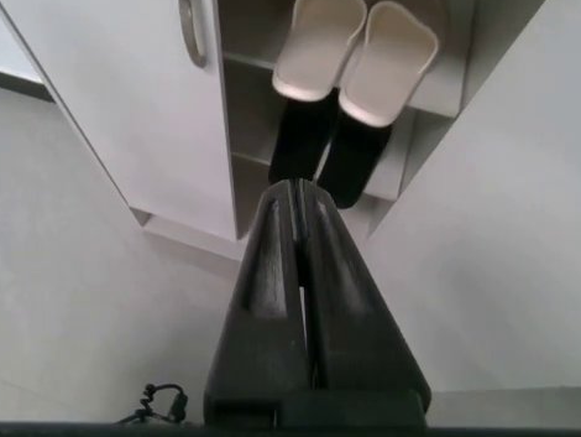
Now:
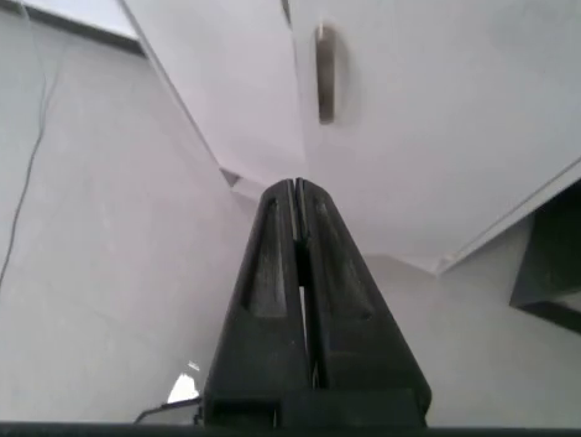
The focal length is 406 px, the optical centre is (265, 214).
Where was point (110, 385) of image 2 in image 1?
out of view
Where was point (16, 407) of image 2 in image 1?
out of view
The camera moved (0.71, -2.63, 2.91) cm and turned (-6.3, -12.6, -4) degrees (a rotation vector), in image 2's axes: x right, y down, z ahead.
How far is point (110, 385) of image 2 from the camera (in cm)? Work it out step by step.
Same point in image 1: out of view, so can't triangulate
Depth by eye ≈ 101.2 cm
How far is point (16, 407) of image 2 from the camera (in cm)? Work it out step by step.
Same point in image 1: out of view, so can't triangulate
Depth by eye ≈ 104.4 cm
